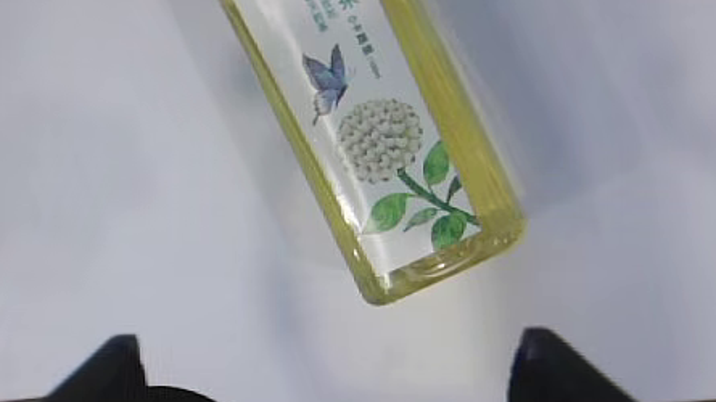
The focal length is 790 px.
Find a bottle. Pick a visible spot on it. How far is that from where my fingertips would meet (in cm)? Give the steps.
Where the fingertips would meet: at (323, 354), depth ≈ 12.1 cm
Bottle: at (361, 98), depth ≈ 24.4 cm
Forward = object depth - fingertip depth = 24.4 - 12.1 = 12.3 cm
Right of the fingertips ≈ 1.0 cm
Down from the fingertips ≈ -5.3 cm
Straight-line distance = √(forward² + right² + down²) = √(12.3² + 1.0² + (-5.3)²) = 13.4 cm
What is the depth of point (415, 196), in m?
0.243
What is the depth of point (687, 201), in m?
0.288
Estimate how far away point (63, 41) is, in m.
0.327
